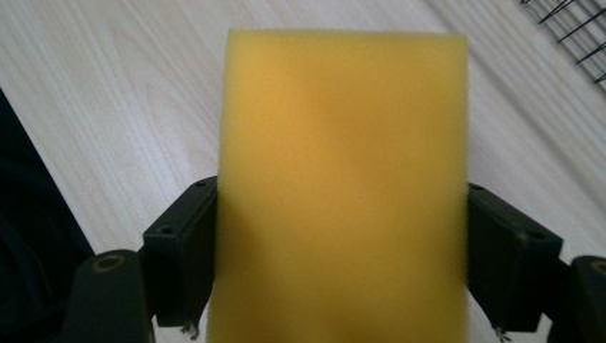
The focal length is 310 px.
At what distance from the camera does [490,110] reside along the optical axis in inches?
6.06

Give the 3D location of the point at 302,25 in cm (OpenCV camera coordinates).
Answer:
(0.0, -7.9, 16.5)

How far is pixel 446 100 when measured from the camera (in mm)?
83

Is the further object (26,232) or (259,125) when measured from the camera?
(26,232)

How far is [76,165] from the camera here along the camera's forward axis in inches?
6.48

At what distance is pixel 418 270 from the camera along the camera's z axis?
0.262ft

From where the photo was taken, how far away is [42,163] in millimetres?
217

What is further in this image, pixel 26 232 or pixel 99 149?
pixel 26 232

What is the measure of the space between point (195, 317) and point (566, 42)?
0.673ft

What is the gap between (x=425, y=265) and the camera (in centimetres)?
8.0

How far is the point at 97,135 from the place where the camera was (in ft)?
0.544

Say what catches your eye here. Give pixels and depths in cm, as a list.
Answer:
- yellow sponge (343, 193): 8.1 cm

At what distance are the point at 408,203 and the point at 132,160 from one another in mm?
144

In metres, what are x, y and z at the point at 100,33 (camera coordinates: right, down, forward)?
(-0.113, -0.078, 0.173)

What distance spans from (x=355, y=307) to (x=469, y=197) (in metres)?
0.042

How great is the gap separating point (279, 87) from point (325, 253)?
0.045m

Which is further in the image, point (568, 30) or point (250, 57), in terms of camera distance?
point (568, 30)

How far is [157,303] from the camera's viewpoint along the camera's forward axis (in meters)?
0.068
